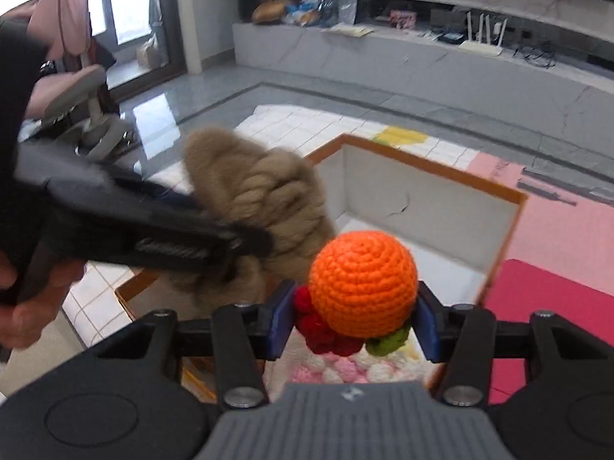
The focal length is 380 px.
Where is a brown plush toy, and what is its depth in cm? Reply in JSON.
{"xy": [245, 182], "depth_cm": 22.2}
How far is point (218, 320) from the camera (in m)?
0.088
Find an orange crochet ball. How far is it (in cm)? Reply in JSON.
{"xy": [364, 279], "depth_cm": 11.2}
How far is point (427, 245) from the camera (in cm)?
42.1
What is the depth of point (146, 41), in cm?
288.0
